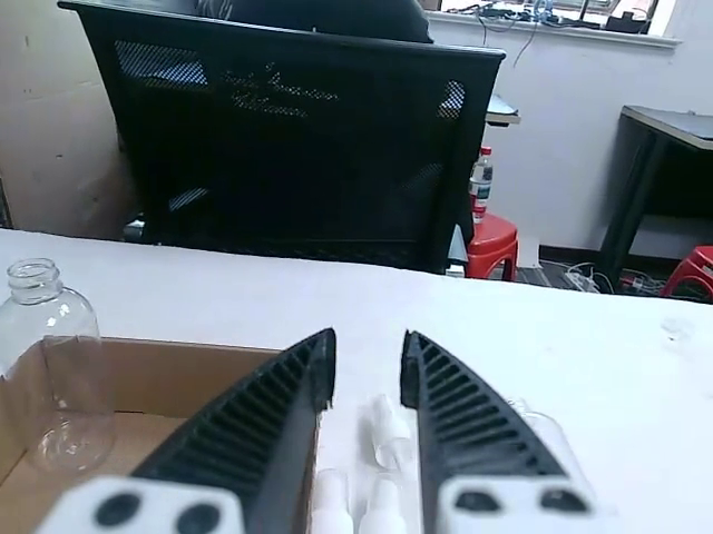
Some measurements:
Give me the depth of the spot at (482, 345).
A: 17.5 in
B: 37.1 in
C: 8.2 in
A
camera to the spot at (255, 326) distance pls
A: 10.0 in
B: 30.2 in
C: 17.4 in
C
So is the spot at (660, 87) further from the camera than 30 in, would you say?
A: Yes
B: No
A
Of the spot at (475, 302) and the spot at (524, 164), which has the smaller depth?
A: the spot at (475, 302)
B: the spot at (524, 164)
A
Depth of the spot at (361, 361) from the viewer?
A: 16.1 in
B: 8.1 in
A
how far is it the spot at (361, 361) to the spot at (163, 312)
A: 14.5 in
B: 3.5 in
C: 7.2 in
C
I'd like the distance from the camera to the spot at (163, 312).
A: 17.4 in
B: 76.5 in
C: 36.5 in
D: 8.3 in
A
